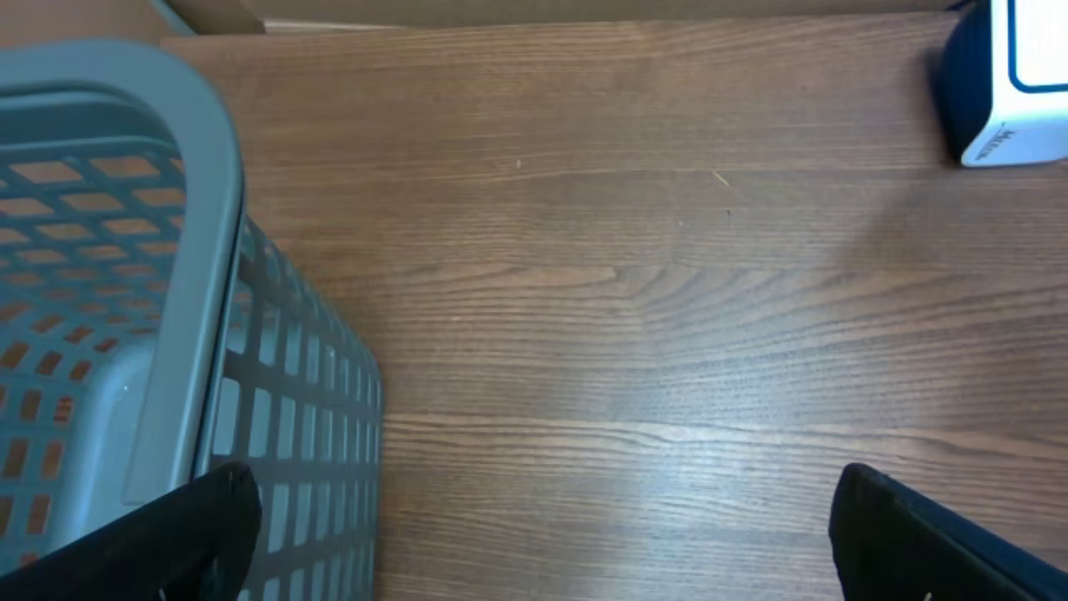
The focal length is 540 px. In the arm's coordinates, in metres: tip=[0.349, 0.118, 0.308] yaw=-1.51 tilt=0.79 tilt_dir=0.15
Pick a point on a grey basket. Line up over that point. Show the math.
Grey basket: pixel (187, 366)
Spot straight below the gripper: (570, 491)
Offset right in the picture ≈ -0.100 m
Offset up in the picture ≈ 0.031 m
Picture right, in the arm's axes = (cos(yaw), sin(yaw)) = (cos(-1.51), sin(-1.51)) = (0.061, -0.998)
Picture up, in the arm's axes = (-sin(yaw), cos(yaw)) = (0.998, 0.061)
Move = offset right * picture right + offset up * picture up = -0.100 * (0.061, -0.998) + 0.031 * (0.998, 0.061) = (0.025, 0.102) m
Target = tip + move = (0.349, 0.118) + (0.025, 0.102) = (0.374, 0.220) m
Length of the move = sqrt(0.025^2 + 0.102^2) = 0.105 m
Lined up before moving (within 0.02 m)? 0.105 >= 0.02, so no
